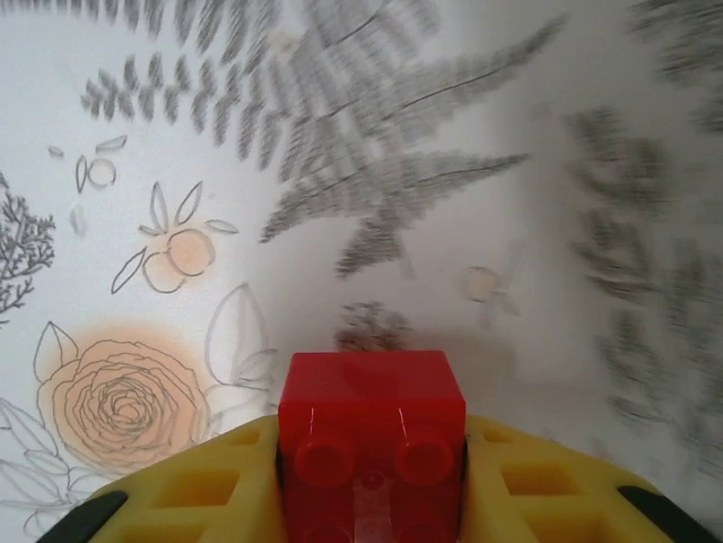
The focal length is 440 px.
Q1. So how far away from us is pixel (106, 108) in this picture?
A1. 91 millimeters.

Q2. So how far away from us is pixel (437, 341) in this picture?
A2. 107 millimeters.

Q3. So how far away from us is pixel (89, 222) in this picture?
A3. 96 millimeters.

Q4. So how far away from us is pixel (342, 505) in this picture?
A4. 77 millimeters.

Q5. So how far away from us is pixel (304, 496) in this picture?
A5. 73 millimeters.

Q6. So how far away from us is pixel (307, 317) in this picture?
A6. 104 millimeters.

